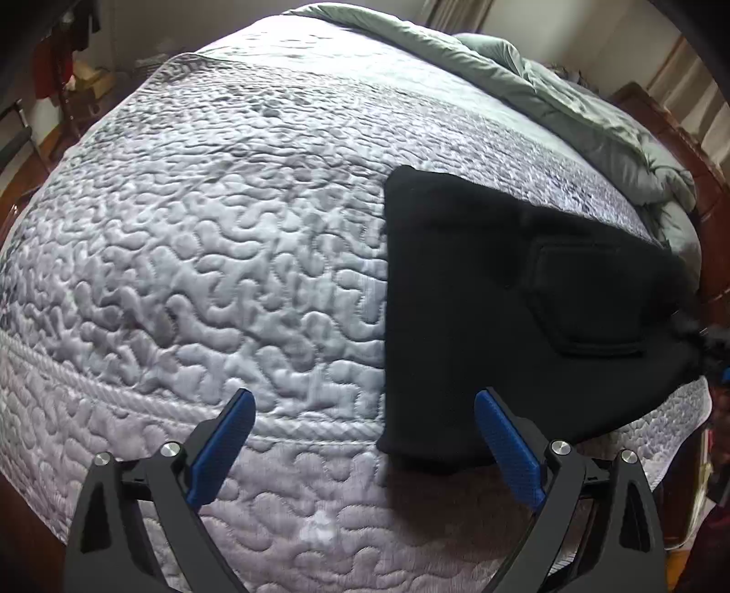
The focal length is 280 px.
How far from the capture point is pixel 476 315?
0.164 meters

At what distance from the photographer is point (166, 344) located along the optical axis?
0.502 ft

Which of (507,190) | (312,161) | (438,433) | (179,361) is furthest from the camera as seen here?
(507,190)

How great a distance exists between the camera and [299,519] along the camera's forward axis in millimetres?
129

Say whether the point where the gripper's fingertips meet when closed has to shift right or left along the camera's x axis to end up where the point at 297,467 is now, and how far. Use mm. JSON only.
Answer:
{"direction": "left", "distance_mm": 41}

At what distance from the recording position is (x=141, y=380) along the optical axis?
0.138 meters

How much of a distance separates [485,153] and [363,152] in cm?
23.2

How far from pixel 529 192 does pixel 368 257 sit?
0.315 metres

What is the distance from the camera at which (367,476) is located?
0.502ft

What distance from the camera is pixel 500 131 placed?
0.490 metres

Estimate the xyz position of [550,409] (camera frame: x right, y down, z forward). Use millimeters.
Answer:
(112, 60, 134)

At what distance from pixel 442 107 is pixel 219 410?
0.637m

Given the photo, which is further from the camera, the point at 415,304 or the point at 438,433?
the point at 415,304

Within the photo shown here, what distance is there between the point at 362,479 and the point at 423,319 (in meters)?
0.107

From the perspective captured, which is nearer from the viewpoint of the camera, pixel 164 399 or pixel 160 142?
pixel 164 399

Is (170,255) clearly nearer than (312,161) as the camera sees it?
Yes

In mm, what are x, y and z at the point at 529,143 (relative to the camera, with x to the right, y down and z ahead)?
(400, -405, 508)

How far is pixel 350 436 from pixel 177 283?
0.521 ft

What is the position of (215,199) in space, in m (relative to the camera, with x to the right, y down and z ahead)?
(-0.130, -0.096, 0.205)

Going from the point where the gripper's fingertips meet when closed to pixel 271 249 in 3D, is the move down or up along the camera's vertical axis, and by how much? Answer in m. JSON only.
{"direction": "up", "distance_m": 0.080}

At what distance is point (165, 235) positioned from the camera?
0.177 metres

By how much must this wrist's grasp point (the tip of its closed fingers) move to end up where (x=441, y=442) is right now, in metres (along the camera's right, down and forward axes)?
(0.039, 0.032, -0.004)

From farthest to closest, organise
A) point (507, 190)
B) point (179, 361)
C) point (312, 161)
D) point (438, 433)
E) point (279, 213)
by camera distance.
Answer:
point (507, 190)
point (312, 161)
point (279, 213)
point (179, 361)
point (438, 433)

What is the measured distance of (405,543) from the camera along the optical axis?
0.438 feet

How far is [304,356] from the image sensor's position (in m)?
0.176

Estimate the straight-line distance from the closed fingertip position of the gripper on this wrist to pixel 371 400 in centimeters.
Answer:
5.3
